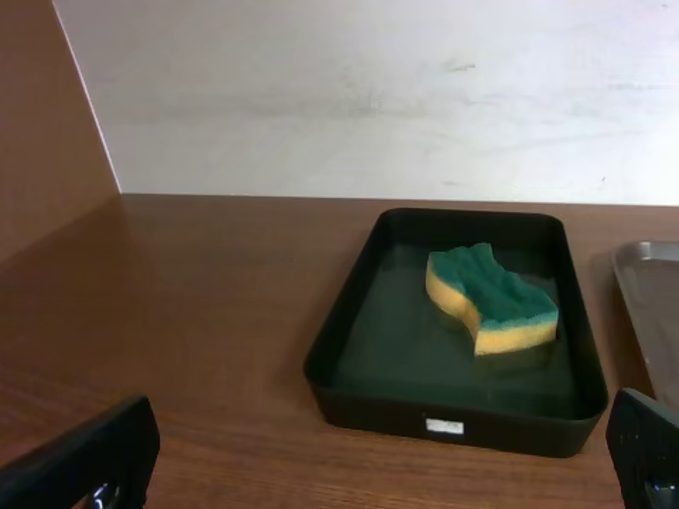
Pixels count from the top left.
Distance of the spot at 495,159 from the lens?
~57.4 cm
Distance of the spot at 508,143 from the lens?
~56.0 cm
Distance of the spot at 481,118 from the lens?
~55.4 cm
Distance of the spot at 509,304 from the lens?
~34.8 cm
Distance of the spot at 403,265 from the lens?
~47.2 cm
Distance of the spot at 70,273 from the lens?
~53.9 cm
